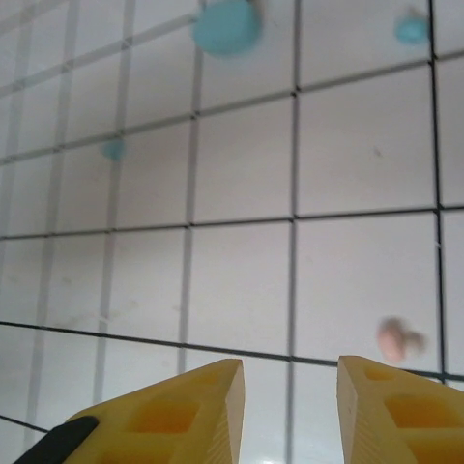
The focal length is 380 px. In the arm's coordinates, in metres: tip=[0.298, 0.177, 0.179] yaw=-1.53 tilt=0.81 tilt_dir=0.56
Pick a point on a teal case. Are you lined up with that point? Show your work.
Teal case: at (226, 24)
Going straight down, the gripper lands at: (414, 340)
Error right in the picture ≈ -0.117 m
Error up in the picture ≈ 0.248 m
Picture right, in the arm's axes = (cos(yaw), sin(yaw)) = (cos(-1.53), sin(-1.53)) = (0.041, -0.999)
Picture up, in the arm's axes = (-sin(yaw), cos(yaw)) = (0.999, 0.041)
Move = error right * picture right + error up * picture up = -0.117 * (0.041, -0.999) + 0.248 * (0.999, 0.041) = (0.243, 0.127) m
Target = tip + move = (0.298, 0.177) + (0.243, 0.127) = (0.541, 0.304) m
Distance to move = sqrt(0.243^2 + 0.127^2) = 0.274 m
Lined up (within 0.02 m)? 0.274 >= 0.02, so no
